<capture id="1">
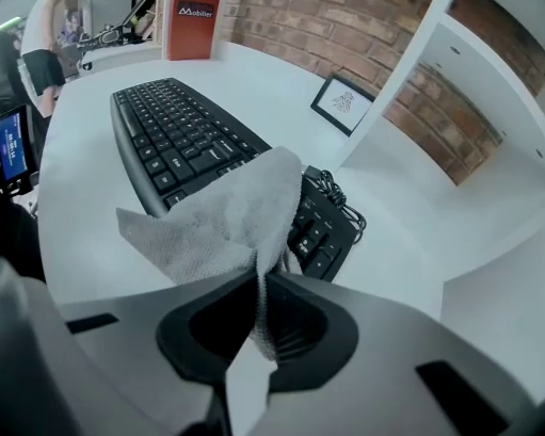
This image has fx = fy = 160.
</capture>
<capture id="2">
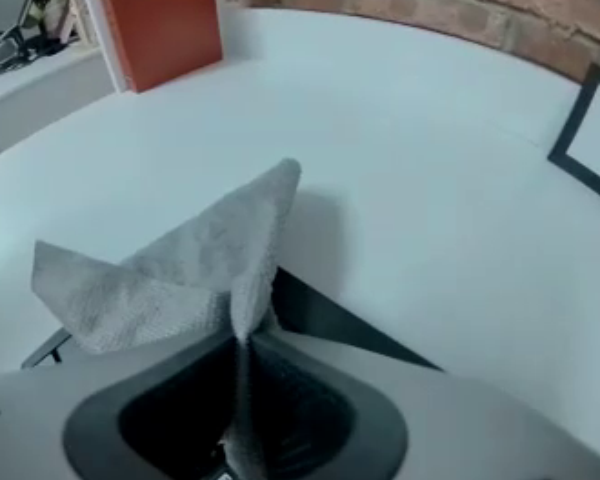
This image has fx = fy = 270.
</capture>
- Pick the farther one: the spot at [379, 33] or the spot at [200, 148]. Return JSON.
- {"result": "spot at [379, 33]"}
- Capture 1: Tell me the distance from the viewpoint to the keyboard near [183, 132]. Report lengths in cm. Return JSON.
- {"result_cm": 16.2}
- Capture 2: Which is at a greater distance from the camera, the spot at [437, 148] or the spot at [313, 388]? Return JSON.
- {"result": "spot at [437, 148]"}
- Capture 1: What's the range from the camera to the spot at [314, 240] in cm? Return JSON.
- {"result_cm": 14.1}
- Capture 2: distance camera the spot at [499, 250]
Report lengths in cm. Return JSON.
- {"result_cm": 17.8}
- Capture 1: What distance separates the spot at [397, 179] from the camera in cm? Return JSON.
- {"result_cm": 30.0}
